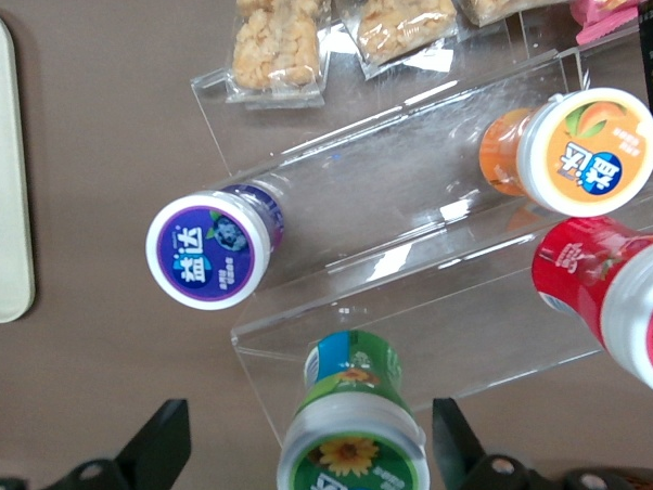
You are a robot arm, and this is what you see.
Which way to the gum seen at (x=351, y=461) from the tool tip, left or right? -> Right
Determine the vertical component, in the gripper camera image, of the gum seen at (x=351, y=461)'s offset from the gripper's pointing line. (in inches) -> Down: 0.6 inches
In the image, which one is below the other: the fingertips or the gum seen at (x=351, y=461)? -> The gum seen at (x=351, y=461)
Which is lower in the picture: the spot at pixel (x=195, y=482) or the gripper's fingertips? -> The spot at pixel (x=195, y=482)
